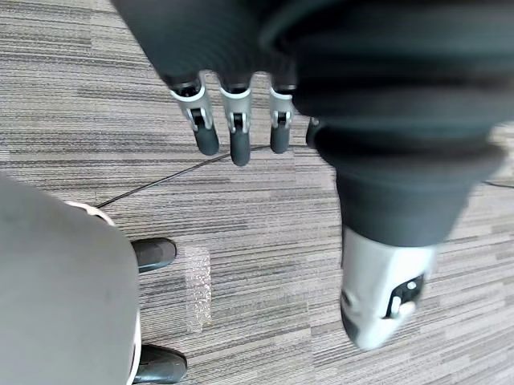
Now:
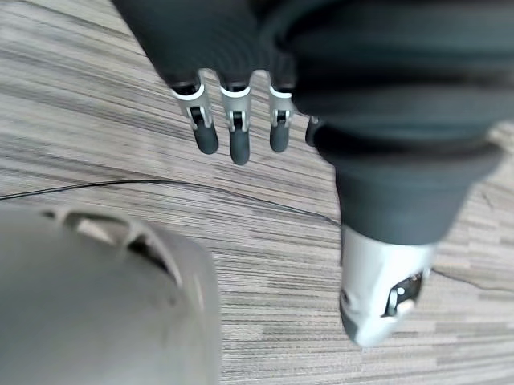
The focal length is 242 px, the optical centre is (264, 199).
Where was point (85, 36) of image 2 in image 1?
hidden
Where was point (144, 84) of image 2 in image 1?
hidden
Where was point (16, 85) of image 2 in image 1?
[133, 95]
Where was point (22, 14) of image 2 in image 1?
[114, 31]
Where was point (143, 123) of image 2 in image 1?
hidden
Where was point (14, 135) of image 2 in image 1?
[146, 138]
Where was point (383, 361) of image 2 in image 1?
[443, 266]
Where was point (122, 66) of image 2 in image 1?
hidden
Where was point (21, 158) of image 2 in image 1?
[157, 154]
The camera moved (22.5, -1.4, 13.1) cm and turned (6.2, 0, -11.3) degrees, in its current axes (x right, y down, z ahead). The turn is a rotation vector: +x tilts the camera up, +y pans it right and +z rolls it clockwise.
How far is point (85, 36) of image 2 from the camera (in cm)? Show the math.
Match in image 1: hidden, so can't triangulate
Estimated depth ≈ 52.9 cm
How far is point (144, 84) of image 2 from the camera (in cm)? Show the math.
Match in image 1: hidden, so can't triangulate
Estimated depth ≈ 56.1 cm
